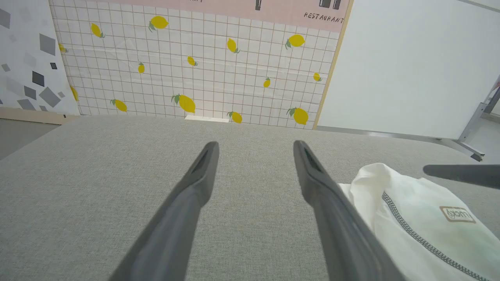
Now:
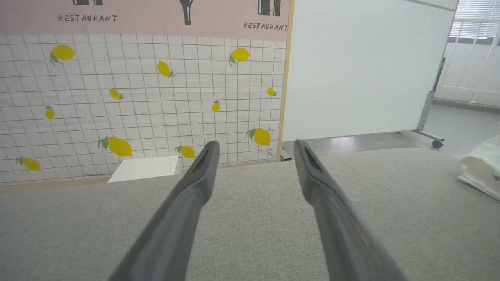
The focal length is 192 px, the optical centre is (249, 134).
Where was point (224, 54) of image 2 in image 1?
[282, 38]
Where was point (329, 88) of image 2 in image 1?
[373, 82]
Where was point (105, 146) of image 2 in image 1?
[176, 102]
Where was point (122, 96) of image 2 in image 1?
[196, 64]
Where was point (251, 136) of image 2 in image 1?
[291, 114]
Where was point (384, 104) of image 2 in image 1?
[429, 107]
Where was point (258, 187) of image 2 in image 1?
[299, 137]
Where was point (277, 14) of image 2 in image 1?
[336, 7]
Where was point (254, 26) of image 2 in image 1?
[314, 17]
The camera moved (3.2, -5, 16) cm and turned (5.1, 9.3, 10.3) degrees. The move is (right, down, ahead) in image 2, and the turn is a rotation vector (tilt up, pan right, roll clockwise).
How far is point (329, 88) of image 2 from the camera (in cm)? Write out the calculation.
Match in image 1: (373, 82)
Lens distortion: small
With the camera's turn undone = (373, 82) rotated by (-5.1, -9.3, -10.3) degrees = (322, 87)
Parallax in x = 322 - 329 = -7 px, too small to triangulate
Depth ≈ 109.5 cm
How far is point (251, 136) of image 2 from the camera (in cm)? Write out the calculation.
Match in image 1: (291, 114)
Lens distortion: small
With the camera's turn undone = (291, 114) rotated by (-5.1, -9.3, -10.3) degrees = (257, 127)
Parallax in y = 127 - 136 = -9 px, too small to triangulate
Depth ≈ 89.8 cm
